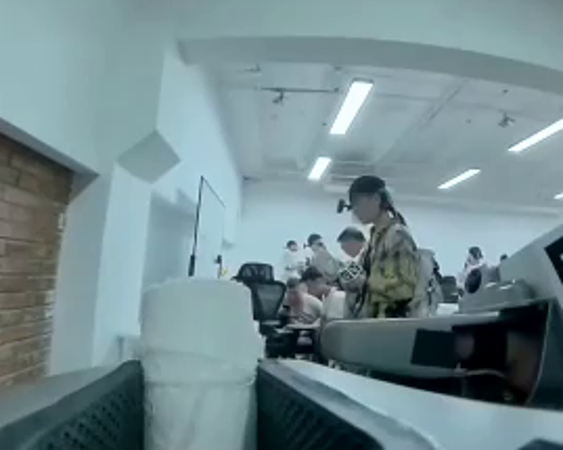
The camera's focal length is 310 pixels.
Seen from the camera, of point (61, 321) and point (358, 40) the further one is point (358, 40).
In the comparison between point (28, 101) and point (258, 279), the closer to the camera is point (28, 101).
Seen from the camera, point (51, 53) lies at a depth of twenty-eight inches.
Judging by eye, point (120, 99) is forty-five inches from the camera.
Seen from the camera, point (91, 325) lies at a depth of forty-one inches.
The 3D distance between point (51, 53) and point (28, 101) comes to eight inches.
Measured in 3D, the distance from point (358, 40) to point (258, 279) is seventy-six inches.
